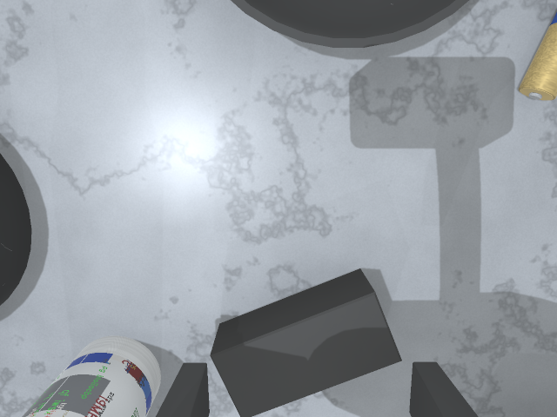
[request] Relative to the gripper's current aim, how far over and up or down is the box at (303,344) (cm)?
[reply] left by 0.2, up by 0.9
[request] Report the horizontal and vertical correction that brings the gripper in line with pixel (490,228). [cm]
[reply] right by 8.7, up by 5.1
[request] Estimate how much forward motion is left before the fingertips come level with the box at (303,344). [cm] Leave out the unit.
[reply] 1.5
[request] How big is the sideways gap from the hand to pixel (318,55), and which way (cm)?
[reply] right by 0.5
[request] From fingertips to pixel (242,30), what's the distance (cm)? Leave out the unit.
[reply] 14.7
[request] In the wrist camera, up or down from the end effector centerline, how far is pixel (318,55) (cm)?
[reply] up by 12.7
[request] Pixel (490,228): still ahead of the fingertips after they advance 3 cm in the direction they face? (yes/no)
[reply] Yes
